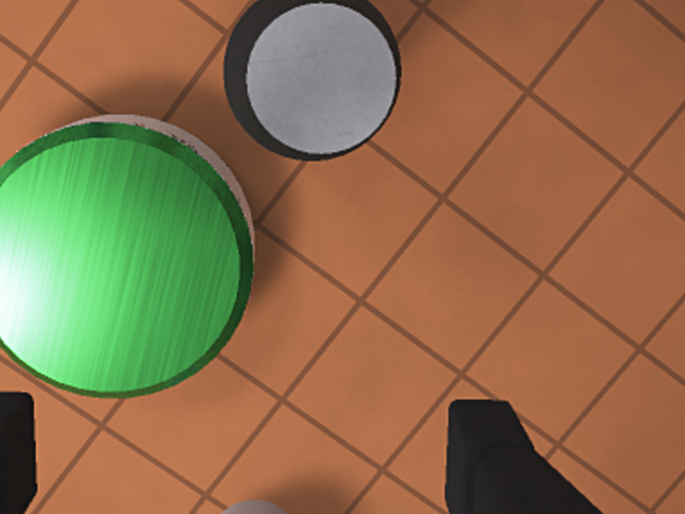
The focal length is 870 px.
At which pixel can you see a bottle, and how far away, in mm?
(312, 70), 171 mm

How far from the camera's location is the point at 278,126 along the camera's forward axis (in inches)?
6.84

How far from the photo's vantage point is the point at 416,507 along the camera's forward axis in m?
0.32

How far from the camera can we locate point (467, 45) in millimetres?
280

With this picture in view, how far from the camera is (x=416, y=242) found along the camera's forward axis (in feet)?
0.97

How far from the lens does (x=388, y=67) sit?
0.566 feet

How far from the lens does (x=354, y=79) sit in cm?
17.3

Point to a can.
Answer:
[112,257]

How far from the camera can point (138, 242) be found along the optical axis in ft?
0.82
